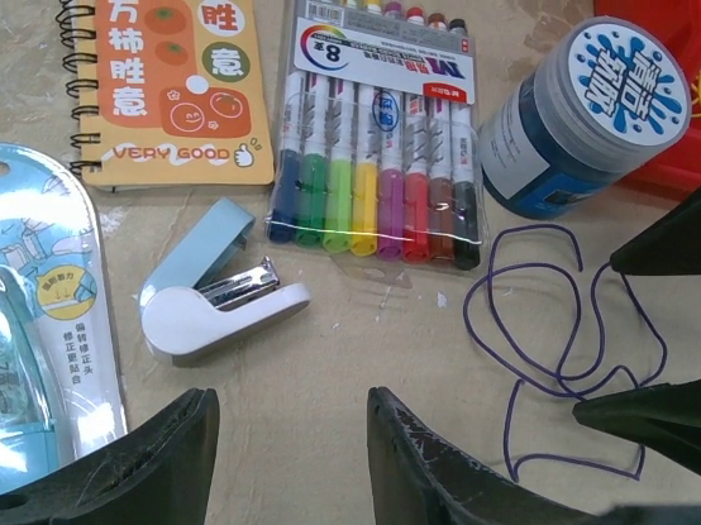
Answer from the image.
lateral delta fingertips to the marker pack at pixel 376,199
(Unit: inches)
Answer:
1.3 inches right
sideways offset the stapler at pixel 201,313 vs gripper
(Unit: inches)
Answer:
1.4 inches left
How far in front of the end effector tip, along its axis, is the stapler at pixel 201,313? (Unit: inches)
Answer:
2.0 inches
how much further does the gripper need to advance to be level with the marker pack at pixel 376,199
(Unit: inches)
Answer:
4.8 inches
